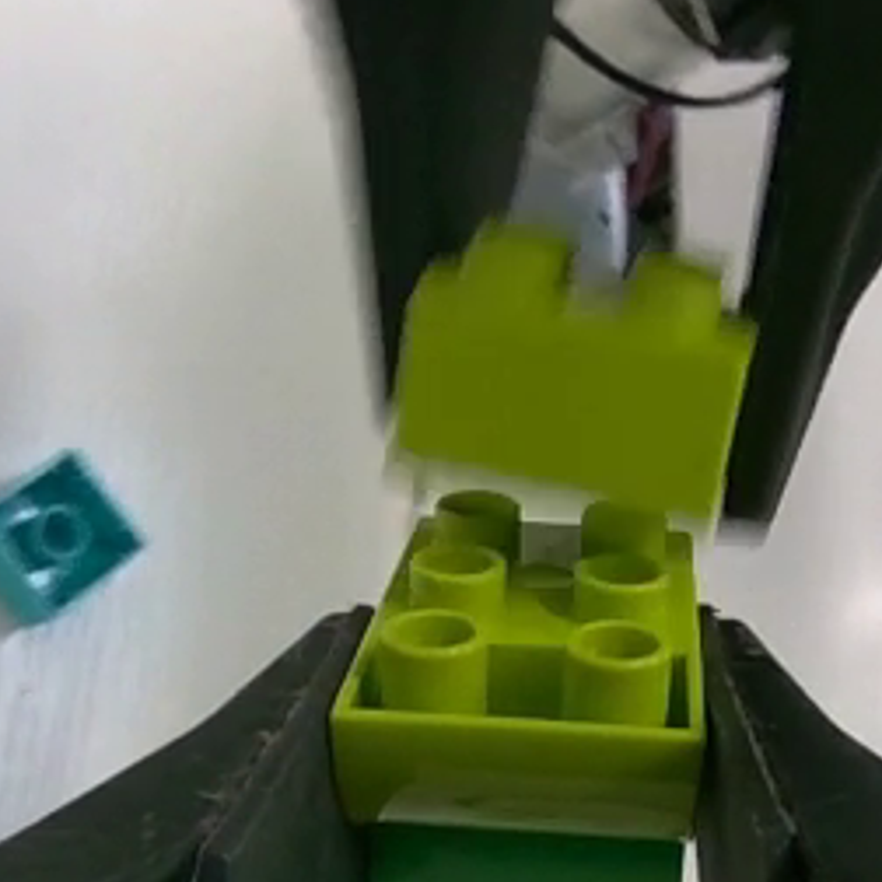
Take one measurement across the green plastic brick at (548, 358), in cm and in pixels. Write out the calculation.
Real span ≈ 3.2 cm
Edges: (407, 329), (739, 398)
Span in pixels = √((739 − 407)² + (398 − 329)²) = 339 px
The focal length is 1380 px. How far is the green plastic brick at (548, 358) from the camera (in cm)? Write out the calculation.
Distance from the camera = focal length × real span ÷ span in pixels = 1380 × 3.2 ÷ 339 = 13.0 cm
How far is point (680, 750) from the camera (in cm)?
11.7
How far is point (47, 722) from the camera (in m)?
0.342
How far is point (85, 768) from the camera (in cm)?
34.6
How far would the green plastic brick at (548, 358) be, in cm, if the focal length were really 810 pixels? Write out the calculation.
Distance from the camera = focal length × real span ÷ span in pixels = 810 × 3.2 ÷ 339 = 7.6 cm
